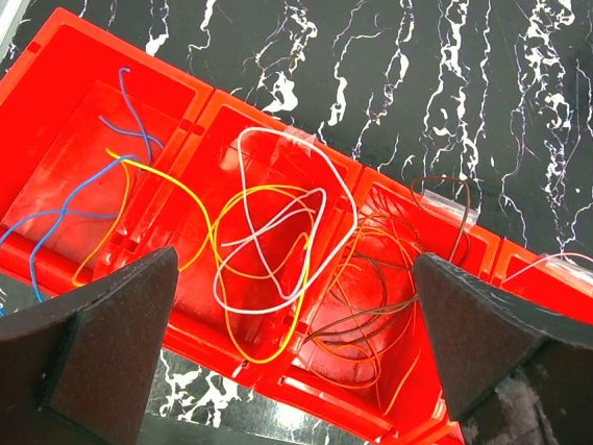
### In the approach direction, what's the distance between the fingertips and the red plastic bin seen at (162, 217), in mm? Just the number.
86

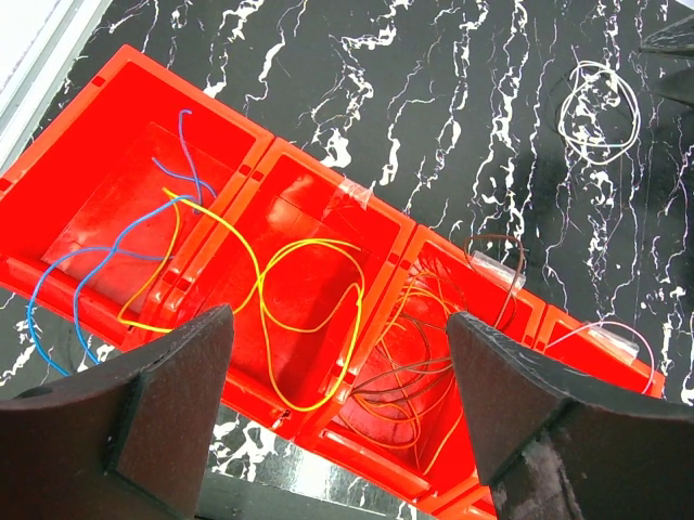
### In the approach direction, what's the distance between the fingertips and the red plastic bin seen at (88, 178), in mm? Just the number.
173

